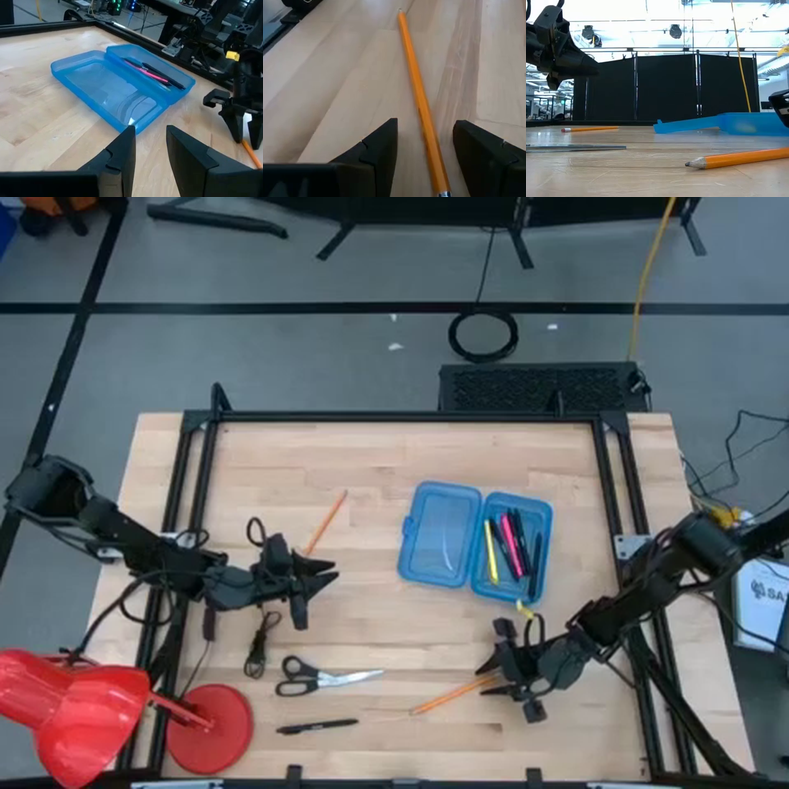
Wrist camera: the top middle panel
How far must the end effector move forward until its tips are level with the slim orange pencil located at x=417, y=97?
19 mm.
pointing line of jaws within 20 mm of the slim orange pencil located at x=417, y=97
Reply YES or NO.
YES.
